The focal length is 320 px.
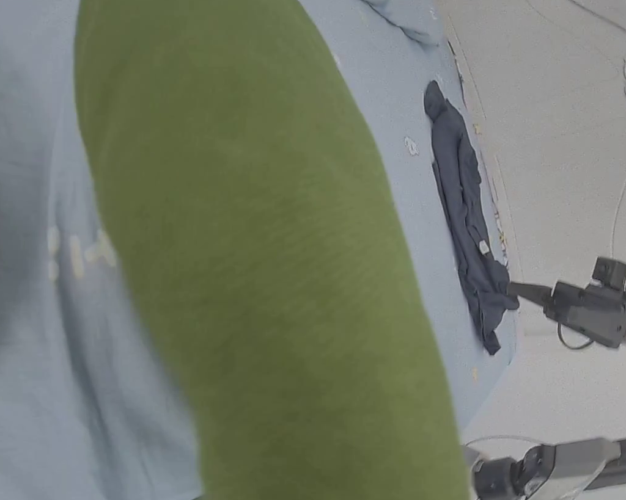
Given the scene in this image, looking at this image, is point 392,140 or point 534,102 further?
point 534,102

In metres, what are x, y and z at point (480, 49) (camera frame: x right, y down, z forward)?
(0.589, -0.736, 0.948)

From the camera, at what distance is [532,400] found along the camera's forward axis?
84.6cm

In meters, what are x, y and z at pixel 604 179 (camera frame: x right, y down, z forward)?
(0.844, -0.221, 0.696)

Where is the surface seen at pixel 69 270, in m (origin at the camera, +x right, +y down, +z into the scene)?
(-0.160, 0.011, 0.180)

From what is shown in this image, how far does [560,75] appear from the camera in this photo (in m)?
0.76

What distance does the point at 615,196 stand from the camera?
676 millimetres

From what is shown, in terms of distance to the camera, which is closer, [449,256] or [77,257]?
[77,257]

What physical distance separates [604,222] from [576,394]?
0.54 metres

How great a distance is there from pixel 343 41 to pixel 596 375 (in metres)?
1.12

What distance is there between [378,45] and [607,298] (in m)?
0.60

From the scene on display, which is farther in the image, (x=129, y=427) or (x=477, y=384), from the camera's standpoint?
(x=477, y=384)

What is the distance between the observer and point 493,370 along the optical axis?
0.68 m

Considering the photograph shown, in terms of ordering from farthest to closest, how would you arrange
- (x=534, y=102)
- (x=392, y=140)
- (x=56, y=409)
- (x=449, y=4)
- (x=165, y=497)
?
(x=449, y=4), (x=534, y=102), (x=392, y=140), (x=165, y=497), (x=56, y=409)

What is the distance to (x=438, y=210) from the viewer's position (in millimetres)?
603

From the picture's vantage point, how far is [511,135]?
90.0 centimetres

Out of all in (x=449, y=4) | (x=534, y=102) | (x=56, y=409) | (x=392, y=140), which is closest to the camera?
(x=56, y=409)

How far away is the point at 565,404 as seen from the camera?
0.77 meters

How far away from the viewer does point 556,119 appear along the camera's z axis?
78.8cm

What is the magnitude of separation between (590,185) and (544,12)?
2.047 ft

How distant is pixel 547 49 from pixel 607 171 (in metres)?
0.45

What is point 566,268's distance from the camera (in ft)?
2.59

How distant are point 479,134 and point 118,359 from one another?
1.15 metres
